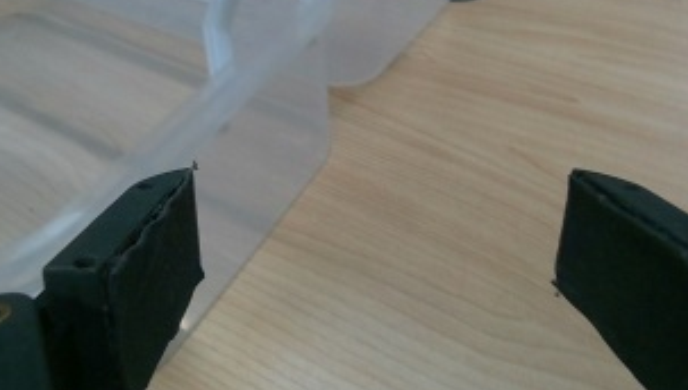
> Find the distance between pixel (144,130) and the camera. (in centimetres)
29.0 cm
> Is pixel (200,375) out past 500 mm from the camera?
no
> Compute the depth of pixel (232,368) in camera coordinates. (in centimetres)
20.4 cm
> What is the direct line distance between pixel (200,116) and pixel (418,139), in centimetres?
15.2 cm
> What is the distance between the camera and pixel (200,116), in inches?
6.1 in
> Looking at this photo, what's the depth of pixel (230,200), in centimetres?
22.5 cm
